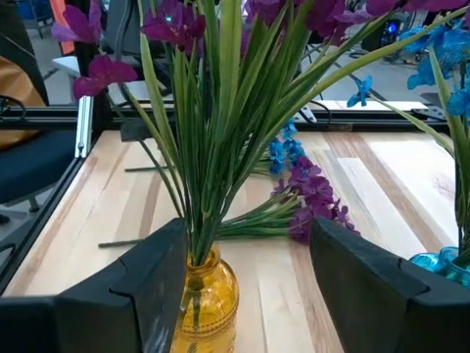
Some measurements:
Q: If the yellow vase at (x=208, y=315) got shoved away from the blue vase at (x=468, y=276), would it move to the right from the camera's view?
A: no
Q: In an upside-down mirrored copy of this picture, flipped only top to bottom, which half holds the blue vase at (x=468, y=276): right or left?
A: right
